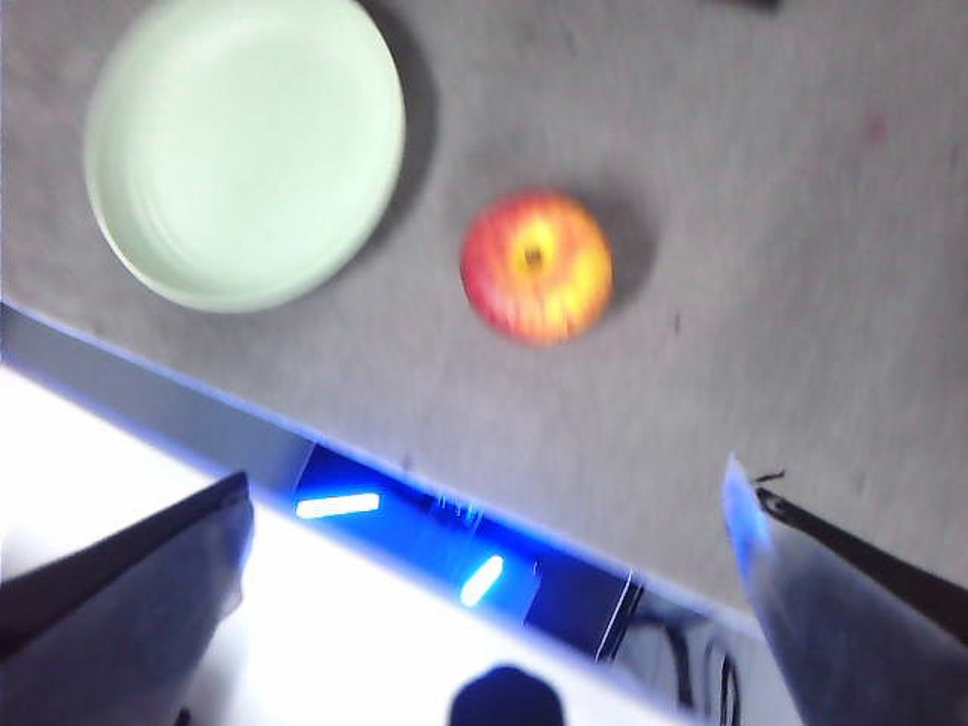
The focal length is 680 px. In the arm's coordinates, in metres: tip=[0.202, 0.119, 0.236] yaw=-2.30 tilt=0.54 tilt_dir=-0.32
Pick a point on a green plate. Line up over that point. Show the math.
Green plate: at (244, 142)
Where the gripper would land: (593, 464)
Gap right in the picture ~ -0.204 m
Gap up in the picture ~ 0.186 m
Picture right, in the arm's axes = (cos(yaw), sin(yaw)) = (cos(-2.30), sin(-2.30)) = (-0.666, -0.746)
Picture up, in the arm's axes = (-sin(yaw), cos(yaw)) = (0.746, -0.666)
Move = gap right * picture right + gap up * picture up = -0.204 * (-0.666, -0.746) + 0.186 * (0.746, -0.666) = (0.275, 0.028) m
New position = tip + move = (0.202, 0.119) + (0.275, 0.028) = (0.477, 0.147) m
Distance to move = sqrt(0.275**2 + 0.028**2) = 0.276 m
Lined up to begin with (within 0.02 m)? 0.276 >= 0.02, so no
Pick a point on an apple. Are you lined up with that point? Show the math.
Apple: at (536, 257)
Where the gripper would land: (593, 464)
Gap right in the picture ~ -0.020 m
Gap up in the picture ~ 0.094 m
Picture right, in the arm's axes = (cos(yaw), sin(yaw)) = (cos(-2.30), sin(-2.30)) = (-0.666, -0.746)
Picture up, in the arm's axes = (-sin(yaw), cos(yaw)) = (0.746, -0.666)
Move = gap right * picture right + gap up * picture up = -0.020 * (-0.666, -0.746) + 0.094 * (0.746, -0.666) = (0.083, -0.048) m
New position = tip + move = (0.202, 0.119) + (0.083, -0.048) = (0.285, 0.071) m
Distance to move = sqrt(0.083**2 + (-0.048)**2) = 0.096 m
Lined up (within 0.02 m)? 0.096 >= 0.02, so no
